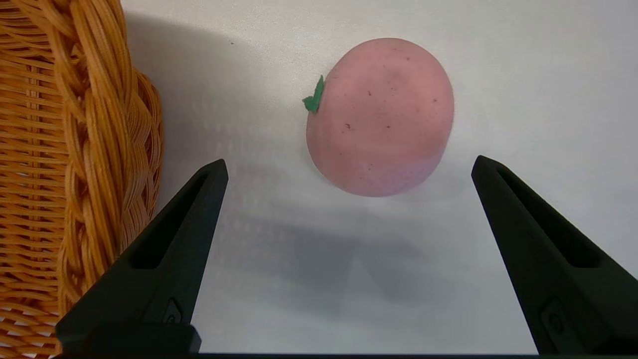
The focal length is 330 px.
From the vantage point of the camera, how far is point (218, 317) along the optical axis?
24.1 centimetres

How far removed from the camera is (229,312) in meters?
0.242

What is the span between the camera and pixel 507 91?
0.234 meters

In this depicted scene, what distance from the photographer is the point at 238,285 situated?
9.64 inches

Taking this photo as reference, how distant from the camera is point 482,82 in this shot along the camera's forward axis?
9.08 inches

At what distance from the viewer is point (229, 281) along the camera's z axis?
24.3 cm

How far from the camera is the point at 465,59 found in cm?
22.6
